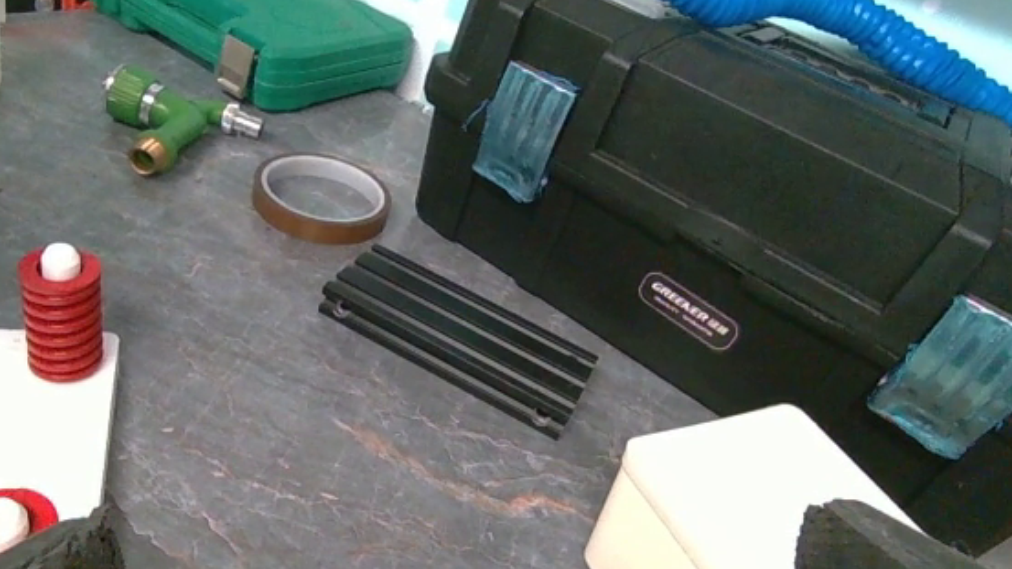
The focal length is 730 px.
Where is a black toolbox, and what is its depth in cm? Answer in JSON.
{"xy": [760, 213], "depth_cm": 36.3}
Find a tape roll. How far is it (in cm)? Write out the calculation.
Position in the image: (301, 224)
Edge pixels: (253, 199), (390, 199)
Size in pixels = 390 - 253 = 137 px
Actual size ≈ 9.2 cm
Depth = focal length · actual size / size in pixels = 730 · 9.2 / 137 = 49.0 cm
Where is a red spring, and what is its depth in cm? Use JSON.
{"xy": [61, 310], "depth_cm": 28.4}
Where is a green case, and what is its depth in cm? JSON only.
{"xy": [324, 48], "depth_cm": 58.7}
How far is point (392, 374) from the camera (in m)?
0.388
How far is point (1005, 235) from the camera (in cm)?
30.7
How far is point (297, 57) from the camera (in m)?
0.566
